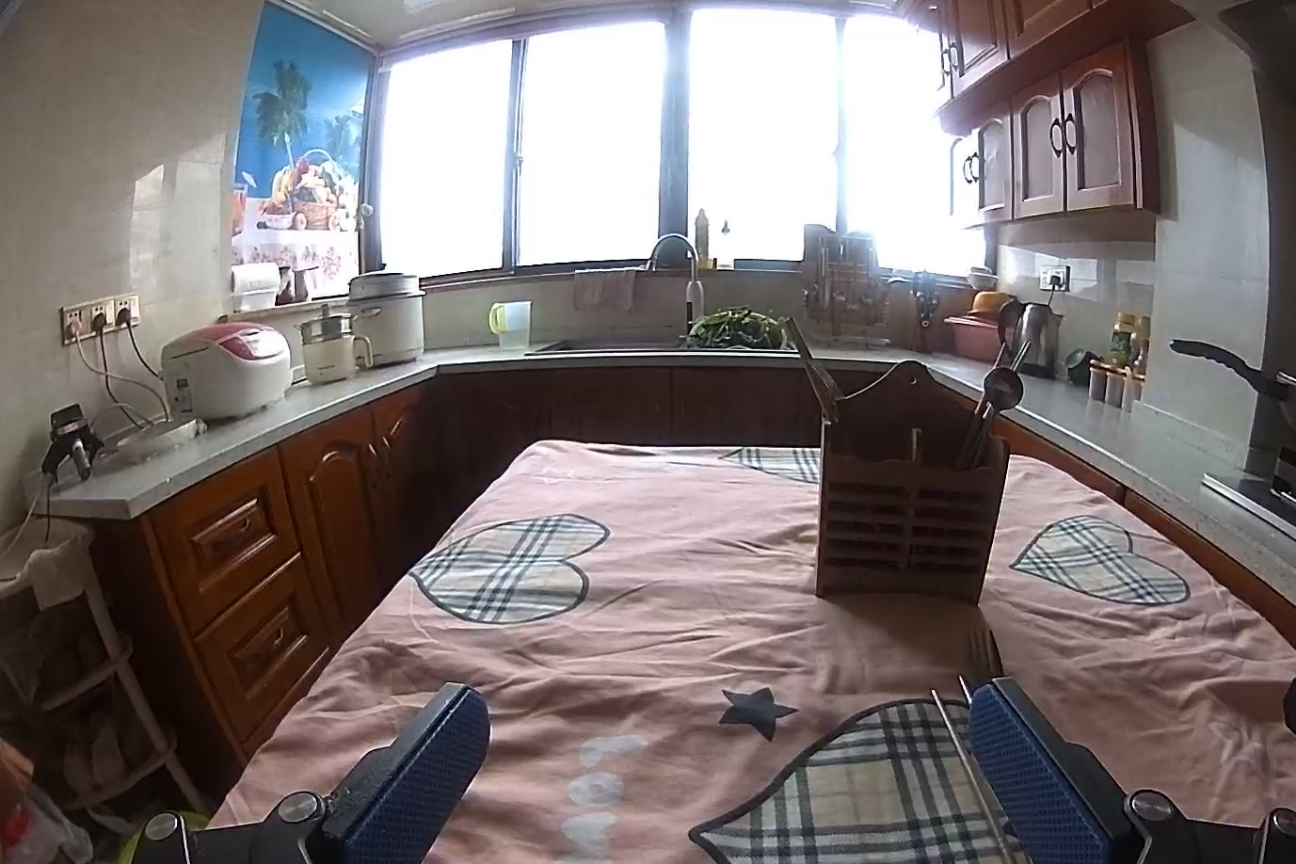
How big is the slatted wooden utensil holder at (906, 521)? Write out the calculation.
True size ≈ 18.9 cm
Edge pixels: (908, 592), (919, 364)
Size in pixels = sqrt((919 - 908)^2 + (592 - 364)^2) = 228 px
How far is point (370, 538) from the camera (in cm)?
124.5
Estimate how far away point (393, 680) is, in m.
0.334
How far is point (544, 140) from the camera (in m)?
1.950
